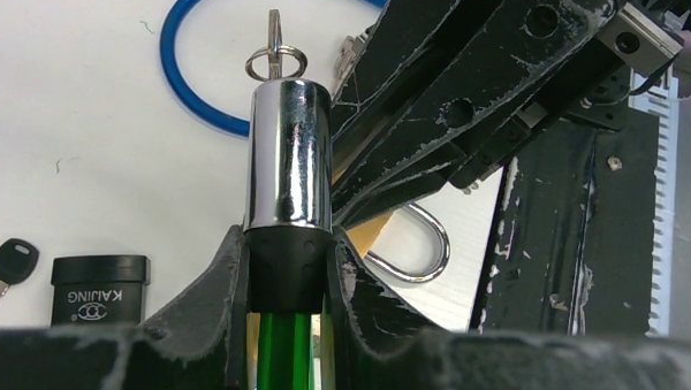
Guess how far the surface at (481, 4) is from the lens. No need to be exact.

5 in.

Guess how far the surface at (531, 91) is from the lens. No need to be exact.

6 in.

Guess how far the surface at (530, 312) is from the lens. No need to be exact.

14 in.

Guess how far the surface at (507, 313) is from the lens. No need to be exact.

14 in.

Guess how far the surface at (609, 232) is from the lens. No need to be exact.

15 in.

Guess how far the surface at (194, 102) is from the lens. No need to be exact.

14 in.

